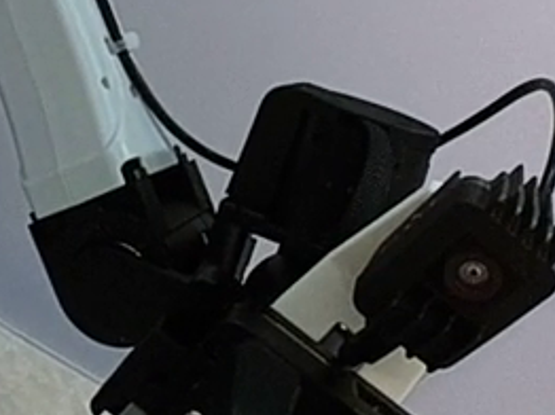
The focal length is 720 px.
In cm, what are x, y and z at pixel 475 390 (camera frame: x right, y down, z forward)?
(23.7, 21.6, 82.1)

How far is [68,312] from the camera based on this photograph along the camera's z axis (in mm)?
291

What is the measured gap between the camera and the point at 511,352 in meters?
0.81

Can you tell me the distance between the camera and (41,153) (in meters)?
0.29

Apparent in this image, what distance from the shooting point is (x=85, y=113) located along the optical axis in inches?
11.05

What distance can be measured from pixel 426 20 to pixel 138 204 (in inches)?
18.12

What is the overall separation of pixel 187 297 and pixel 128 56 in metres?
0.14

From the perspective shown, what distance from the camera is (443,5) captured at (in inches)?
25.77

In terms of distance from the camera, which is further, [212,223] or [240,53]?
[240,53]

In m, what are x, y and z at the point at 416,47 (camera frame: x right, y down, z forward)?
(0.135, -0.150, 0.674)

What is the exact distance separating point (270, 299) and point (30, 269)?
54.1cm

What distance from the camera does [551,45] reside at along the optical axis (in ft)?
2.28

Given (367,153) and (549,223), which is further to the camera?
(367,153)

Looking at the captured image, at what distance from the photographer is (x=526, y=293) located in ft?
0.55

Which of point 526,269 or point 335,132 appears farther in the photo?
point 335,132

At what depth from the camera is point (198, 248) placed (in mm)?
296

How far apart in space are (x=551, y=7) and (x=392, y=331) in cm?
59.2

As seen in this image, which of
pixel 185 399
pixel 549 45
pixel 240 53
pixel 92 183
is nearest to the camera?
pixel 185 399

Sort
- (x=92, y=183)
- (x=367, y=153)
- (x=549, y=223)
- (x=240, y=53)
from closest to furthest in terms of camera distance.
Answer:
(x=549, y=223)
(x=367, y=153)
(x=92, y=183)
(x=240, y=53)

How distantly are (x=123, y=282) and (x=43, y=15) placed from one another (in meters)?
0.12

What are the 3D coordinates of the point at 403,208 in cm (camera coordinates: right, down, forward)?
(3.4, 0.1, 19.5)

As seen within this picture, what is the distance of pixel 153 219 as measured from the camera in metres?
0.28

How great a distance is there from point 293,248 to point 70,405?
0.54 m
